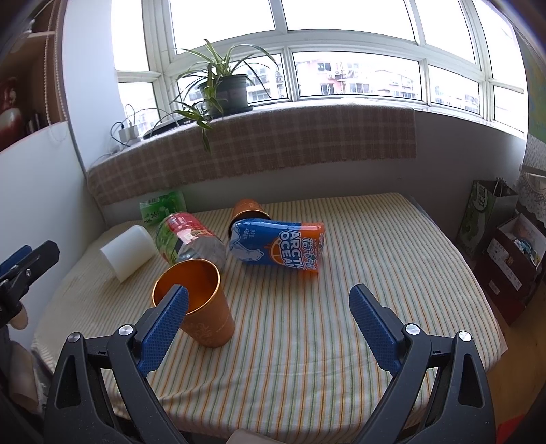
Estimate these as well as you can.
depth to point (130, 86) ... 68.9 cm
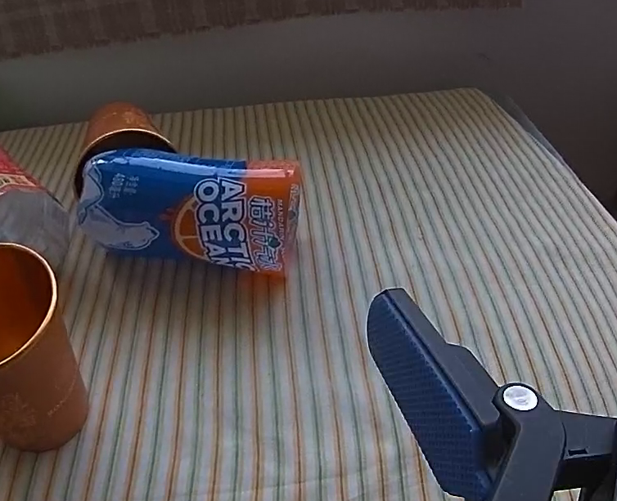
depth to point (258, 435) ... 22.2 cm
